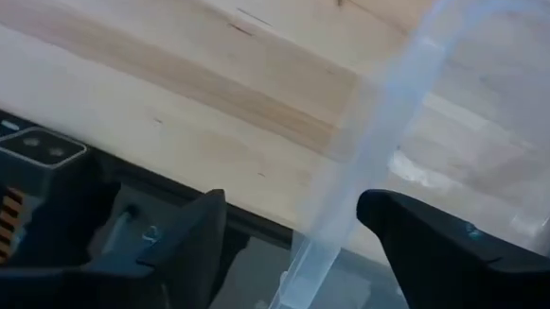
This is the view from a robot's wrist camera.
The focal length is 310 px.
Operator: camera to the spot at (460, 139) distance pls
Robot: The spot at (460, 139) has a depth from the camera of 24.5 centimeters.
